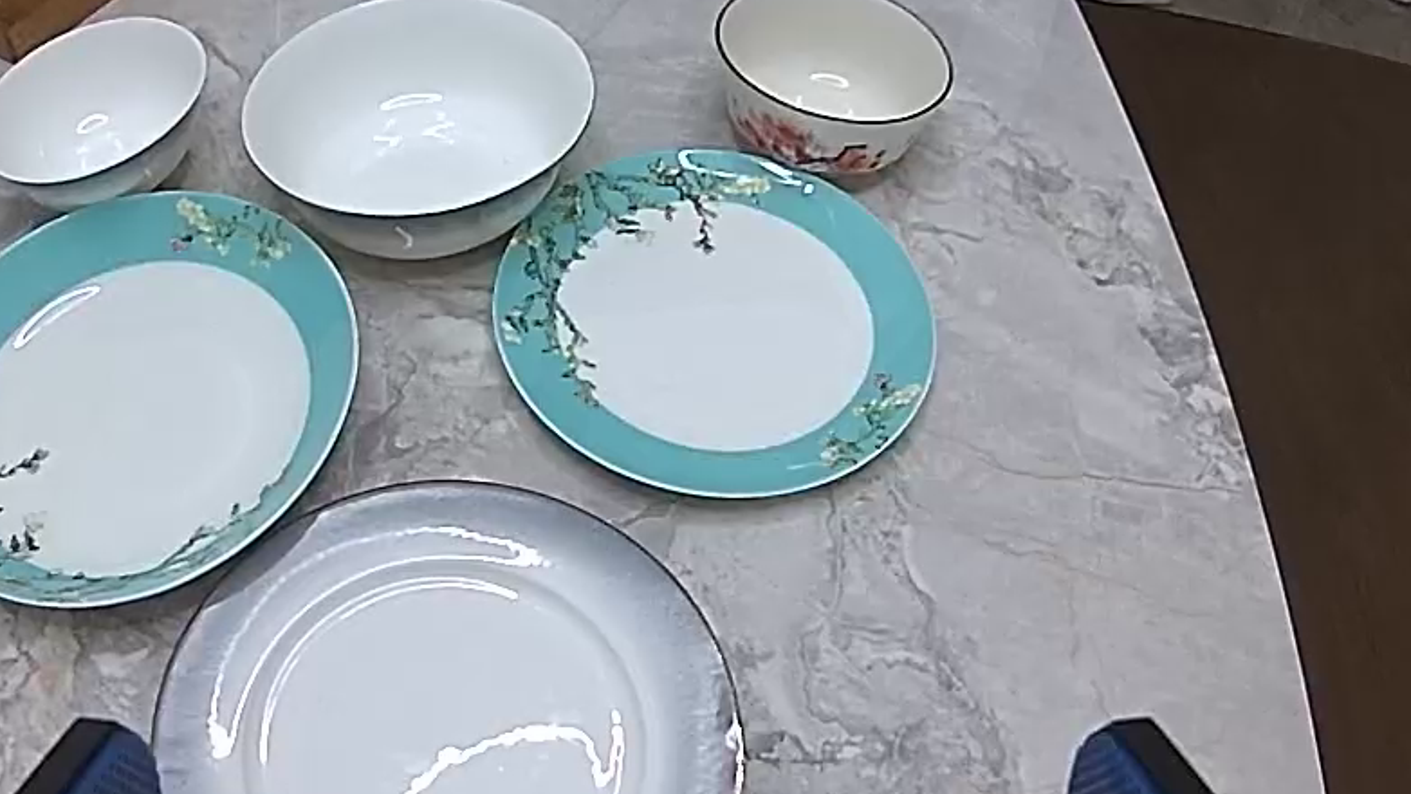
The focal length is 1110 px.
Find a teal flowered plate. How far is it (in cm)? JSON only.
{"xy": [711, 322], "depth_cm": 47.9}
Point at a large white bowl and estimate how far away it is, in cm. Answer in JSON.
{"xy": [421, 118], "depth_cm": 55.0}
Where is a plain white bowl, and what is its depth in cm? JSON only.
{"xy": [89, 118], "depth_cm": 50.6}
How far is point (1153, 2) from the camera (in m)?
2.093
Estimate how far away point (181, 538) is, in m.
0.410
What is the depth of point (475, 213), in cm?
45.0
